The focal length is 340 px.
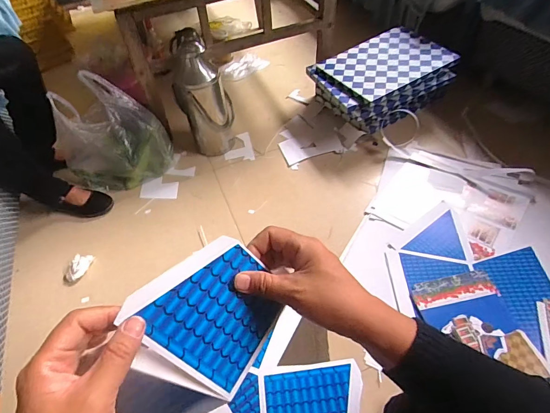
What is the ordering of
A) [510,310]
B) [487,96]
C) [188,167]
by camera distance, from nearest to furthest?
[510,310] < [188,167] < [487,96]

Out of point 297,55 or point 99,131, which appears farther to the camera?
point 297,55

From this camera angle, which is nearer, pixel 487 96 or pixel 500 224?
pixel 500 224

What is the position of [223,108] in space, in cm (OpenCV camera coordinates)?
(-18.4, -35.1, 123.0)

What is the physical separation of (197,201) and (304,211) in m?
0.371

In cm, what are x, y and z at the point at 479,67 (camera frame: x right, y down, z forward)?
(75.0, -51.0, 125.4)

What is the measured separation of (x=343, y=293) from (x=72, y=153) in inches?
47.33

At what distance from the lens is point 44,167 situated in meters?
1.236

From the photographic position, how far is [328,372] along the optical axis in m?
0.472

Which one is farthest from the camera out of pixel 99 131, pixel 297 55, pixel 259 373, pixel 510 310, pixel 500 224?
pixel 297 55

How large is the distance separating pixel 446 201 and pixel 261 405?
34.01 inches

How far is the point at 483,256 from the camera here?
0.921 m

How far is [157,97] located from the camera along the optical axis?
1.252 metres

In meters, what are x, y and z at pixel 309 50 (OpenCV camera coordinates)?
(0.165, -0.752, 1.658)

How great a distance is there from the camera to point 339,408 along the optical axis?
1.451 ft

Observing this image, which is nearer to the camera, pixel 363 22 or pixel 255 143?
pixel 255 143

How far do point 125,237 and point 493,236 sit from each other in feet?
3.619

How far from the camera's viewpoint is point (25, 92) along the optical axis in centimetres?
115.8

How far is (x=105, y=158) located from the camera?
116.1 centimetres

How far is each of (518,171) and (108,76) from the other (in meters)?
1.520

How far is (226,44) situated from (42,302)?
3.212 ft

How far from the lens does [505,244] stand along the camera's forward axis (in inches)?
36.41

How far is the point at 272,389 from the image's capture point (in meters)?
0.465
